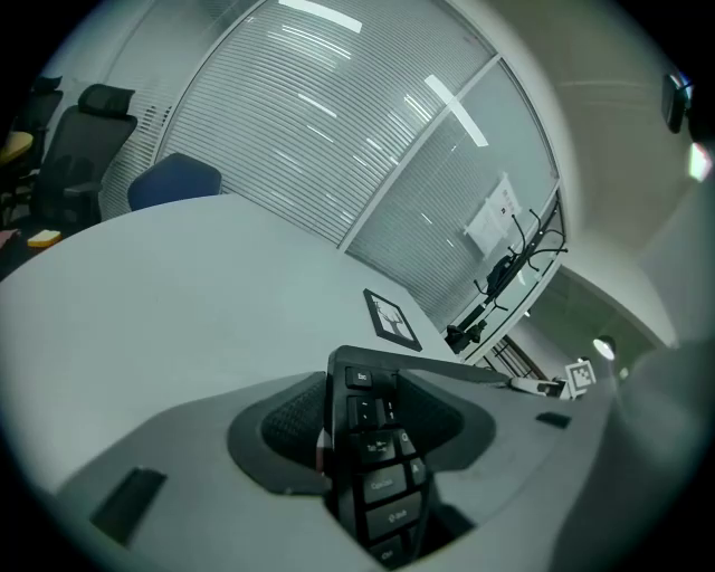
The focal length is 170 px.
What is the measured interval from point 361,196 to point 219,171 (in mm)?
599

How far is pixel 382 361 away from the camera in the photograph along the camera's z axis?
12.1cm

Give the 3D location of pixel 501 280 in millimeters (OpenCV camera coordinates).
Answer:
(791, -33, 770)

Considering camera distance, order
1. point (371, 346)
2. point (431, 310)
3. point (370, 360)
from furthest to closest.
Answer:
point (431, 310) > point (371, 346) > point (370, 360)

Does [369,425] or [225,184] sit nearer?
[369,425]

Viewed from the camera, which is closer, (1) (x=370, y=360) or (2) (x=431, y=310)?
(1) (x=370, y=360)

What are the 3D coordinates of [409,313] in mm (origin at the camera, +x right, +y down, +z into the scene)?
(199, 104, 638)

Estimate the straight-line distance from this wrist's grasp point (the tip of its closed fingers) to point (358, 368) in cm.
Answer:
1.0

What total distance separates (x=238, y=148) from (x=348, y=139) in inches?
18.11

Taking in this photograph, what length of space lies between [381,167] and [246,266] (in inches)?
26.93

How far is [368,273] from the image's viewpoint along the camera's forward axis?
0.756m

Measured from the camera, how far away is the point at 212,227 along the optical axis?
29.1 centimetres

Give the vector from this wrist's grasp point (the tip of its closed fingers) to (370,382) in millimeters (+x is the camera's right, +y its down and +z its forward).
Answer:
(0, 13, -4)

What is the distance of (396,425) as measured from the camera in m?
0.095

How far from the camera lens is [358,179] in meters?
0.655

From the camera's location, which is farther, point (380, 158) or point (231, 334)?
point (380, 158)

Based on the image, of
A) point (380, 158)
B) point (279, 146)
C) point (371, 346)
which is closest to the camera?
point (371, 346)

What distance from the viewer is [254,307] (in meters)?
0.217

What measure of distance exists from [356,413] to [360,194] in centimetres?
77.5

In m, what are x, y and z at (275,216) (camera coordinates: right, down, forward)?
(-0.346, -0.295, 0.625)

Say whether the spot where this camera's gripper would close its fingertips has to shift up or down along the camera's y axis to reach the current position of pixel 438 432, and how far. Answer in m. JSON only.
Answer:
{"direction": "down", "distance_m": 0.018}

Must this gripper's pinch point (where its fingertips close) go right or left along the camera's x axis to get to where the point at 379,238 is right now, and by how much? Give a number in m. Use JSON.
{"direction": "right", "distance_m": 0.095}

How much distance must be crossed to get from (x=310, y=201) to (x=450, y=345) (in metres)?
1.034

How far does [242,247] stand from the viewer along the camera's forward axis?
1.027ft

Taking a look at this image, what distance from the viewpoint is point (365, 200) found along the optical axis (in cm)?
70.9

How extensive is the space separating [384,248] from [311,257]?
0.463 meters

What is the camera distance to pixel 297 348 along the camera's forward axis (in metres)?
0.213
